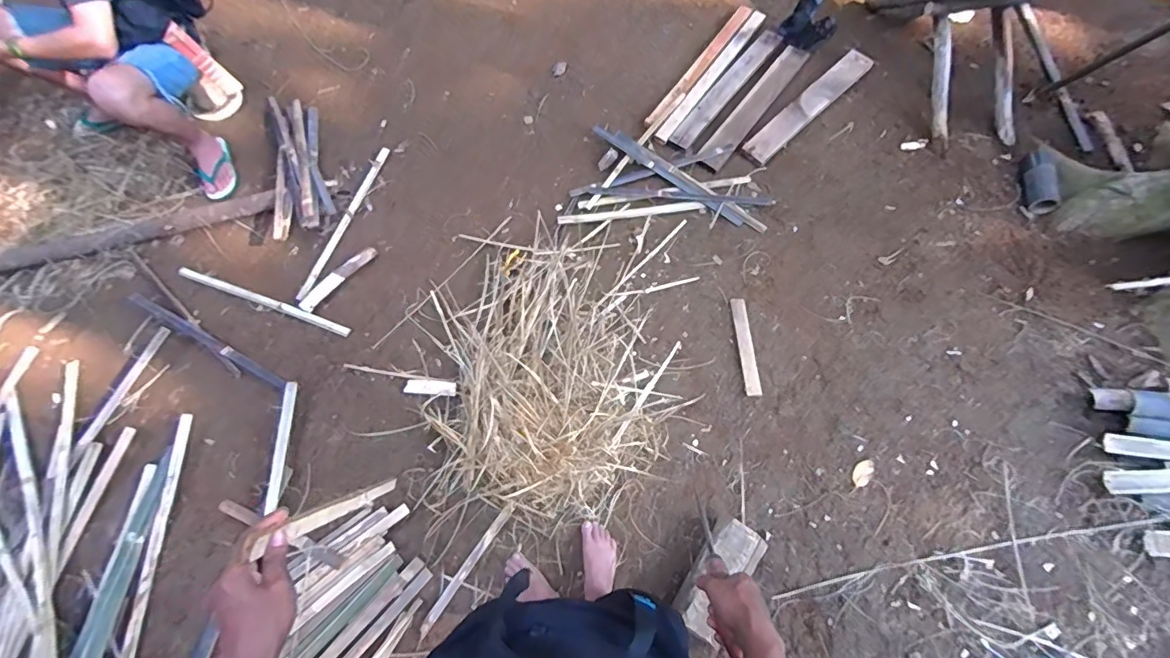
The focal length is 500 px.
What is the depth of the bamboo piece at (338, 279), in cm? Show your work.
Edges: (301, 309), (373, 247)
Physical span ≈ 32.0 cm
Span in the image = √((373 − 301)² + (309 − 247)²) = 95 px
Distance from the camera = focal length × physical span / span in the image = 500 × 32.0 / 95 = 168.4 cm
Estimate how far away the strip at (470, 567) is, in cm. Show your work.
Edges: (511, 503), (419, 635)
Physical span ≈ 42.9 cm
Span in the image = √((511 − 419)² + (635 − 503)²) = 161 px
Distance from the camera = focal length × physical span / span in the image = 500 × 42.9 / 161 = 133.2 cm
